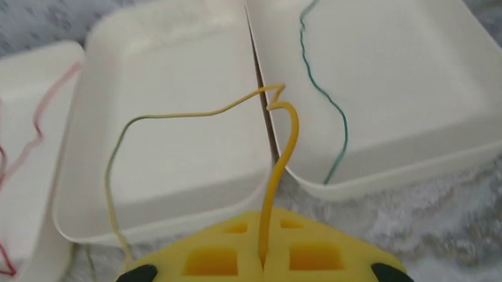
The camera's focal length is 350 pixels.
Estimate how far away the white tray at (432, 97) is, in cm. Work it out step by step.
Physical size ≈ 24.1 cm
Edges: (287, 86), (485, 31)
Apparent size = √((485 − 287)² + (86 − 31)²) = 205 px
Distance from the camera = focal length × physical size / apparent size = 350 × 24.1 / 205 = 41.1 cm
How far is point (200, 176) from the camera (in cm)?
44.3
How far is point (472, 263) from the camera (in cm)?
32.9
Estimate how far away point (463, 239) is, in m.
0.341
